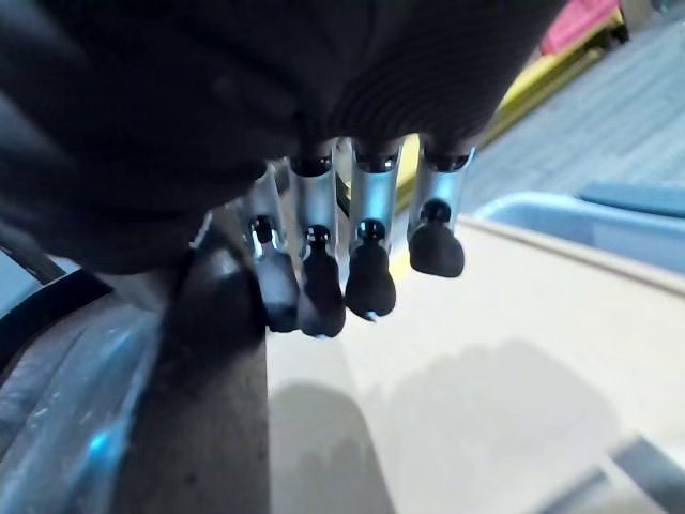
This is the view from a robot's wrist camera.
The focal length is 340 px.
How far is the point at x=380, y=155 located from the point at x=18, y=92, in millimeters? 82
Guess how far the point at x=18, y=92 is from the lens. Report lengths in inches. 2.0
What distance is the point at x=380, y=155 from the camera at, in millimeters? 103
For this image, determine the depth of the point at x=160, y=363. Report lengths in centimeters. 7.1
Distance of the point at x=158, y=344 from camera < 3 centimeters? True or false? False.
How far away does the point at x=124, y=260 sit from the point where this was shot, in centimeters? 7.4
